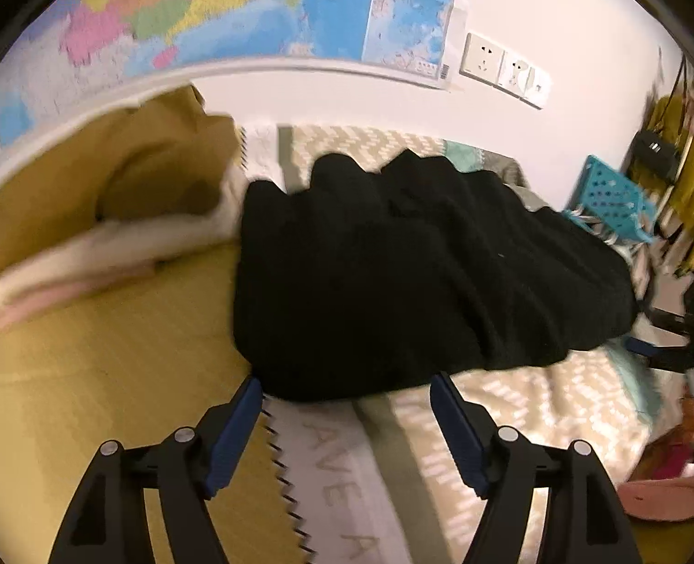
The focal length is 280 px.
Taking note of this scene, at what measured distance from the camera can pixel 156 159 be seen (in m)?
0.156

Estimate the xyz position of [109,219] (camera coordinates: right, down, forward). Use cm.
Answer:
(-18.4, -5.3, 15.9)

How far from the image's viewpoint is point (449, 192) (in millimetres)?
252

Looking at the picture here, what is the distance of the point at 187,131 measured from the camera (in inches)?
8.56

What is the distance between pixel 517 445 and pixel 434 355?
0.093 metres

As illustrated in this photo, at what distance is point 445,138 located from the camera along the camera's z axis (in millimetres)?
459

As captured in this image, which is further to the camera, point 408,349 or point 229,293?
point 229,293

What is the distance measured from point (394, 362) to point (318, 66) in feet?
1.282

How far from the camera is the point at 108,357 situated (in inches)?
5.41

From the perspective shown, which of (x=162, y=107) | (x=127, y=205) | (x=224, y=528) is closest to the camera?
(x=224, y=528)

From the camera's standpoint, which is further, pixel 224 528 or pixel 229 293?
pixel 229 293

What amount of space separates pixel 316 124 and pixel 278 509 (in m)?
0.451

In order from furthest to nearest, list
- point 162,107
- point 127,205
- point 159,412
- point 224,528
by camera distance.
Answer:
1. point 162,107
2. point 127,205
3. point 159,412
4. point 224,528

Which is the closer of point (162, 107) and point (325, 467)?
point (325, 467)

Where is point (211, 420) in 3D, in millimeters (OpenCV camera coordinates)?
(-44, 44, 77)

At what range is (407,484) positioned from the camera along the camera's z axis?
11.8 cm

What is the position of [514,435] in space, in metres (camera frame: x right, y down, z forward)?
(0.051, 0.045, 0.065)

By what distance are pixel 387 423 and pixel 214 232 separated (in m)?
0.193

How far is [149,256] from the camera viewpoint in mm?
186

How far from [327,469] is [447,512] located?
7.1 cm

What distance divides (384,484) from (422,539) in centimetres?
3.9

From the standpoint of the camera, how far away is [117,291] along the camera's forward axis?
17.6 cm

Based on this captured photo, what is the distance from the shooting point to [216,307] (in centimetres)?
18.4
